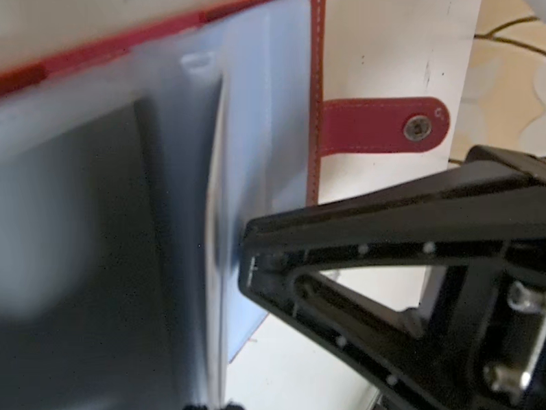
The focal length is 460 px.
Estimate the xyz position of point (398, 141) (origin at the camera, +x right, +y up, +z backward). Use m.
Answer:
(0.044, 0.022, -0.172)

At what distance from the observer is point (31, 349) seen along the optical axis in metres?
0.078

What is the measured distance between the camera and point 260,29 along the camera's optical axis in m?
0.112

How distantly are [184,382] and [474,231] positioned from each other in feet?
0.268

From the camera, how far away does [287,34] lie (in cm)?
12.5

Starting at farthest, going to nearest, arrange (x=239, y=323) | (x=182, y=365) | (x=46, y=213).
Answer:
(x=239, y=323)
(x=182, y=365)
(x=46, y=213)

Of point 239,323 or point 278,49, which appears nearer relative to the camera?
point 278,49

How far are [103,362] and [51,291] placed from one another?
23 millimetres

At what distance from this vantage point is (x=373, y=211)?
0.129 meters

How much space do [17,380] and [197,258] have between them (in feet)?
0.162

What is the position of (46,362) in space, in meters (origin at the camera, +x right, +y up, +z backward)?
(-0.042, -0.027, -0.081)

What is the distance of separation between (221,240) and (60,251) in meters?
0.052

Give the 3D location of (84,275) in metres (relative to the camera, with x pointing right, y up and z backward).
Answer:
(-0.036, -0.012, -0.085)

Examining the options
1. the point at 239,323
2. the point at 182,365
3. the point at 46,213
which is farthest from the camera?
the point at 239,323

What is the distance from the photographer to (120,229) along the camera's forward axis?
0.090 meters

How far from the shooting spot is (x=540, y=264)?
11.9cm

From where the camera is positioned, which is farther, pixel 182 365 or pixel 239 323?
pixel 239 323

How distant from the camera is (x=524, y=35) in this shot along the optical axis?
0.554m

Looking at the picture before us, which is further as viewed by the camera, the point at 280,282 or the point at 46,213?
the point at 280,282

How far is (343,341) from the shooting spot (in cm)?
14.1

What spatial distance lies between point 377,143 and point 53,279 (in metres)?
0.125

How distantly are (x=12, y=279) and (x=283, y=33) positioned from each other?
0.088 metres

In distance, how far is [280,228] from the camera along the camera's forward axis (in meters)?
0.130
